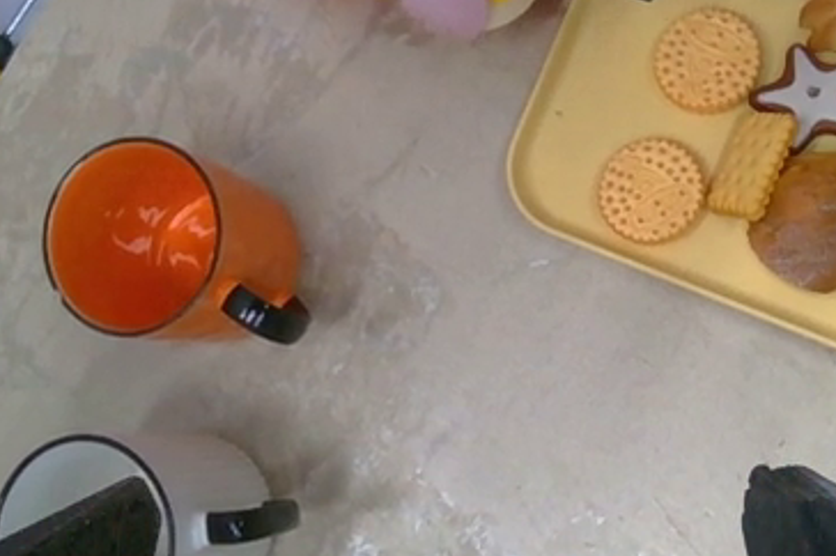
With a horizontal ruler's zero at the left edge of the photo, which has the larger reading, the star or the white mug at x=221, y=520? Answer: The star
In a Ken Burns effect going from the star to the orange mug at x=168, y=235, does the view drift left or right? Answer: Left
